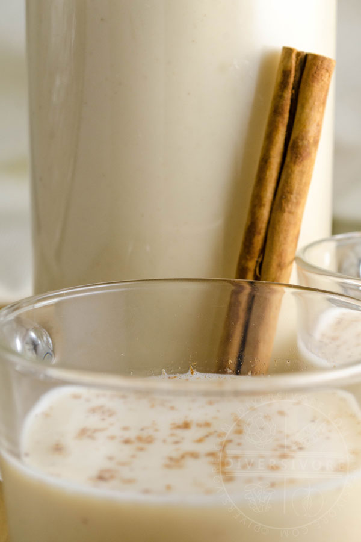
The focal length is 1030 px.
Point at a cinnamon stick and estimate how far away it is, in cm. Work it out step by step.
Pixel: (278, 204)
Endpoints: (242, 370), (310, 55)
Size in pixels = √((310 − 242)² + (370 − 55)²) = 322 px
Actual size ≈ 7.8 cm
Depth = focal length × actual size / size in pixels = 1030 × 7.8 / 322 = 25.0 cm
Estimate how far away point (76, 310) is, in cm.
18.7
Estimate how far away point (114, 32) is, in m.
0.24
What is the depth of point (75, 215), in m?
0.25
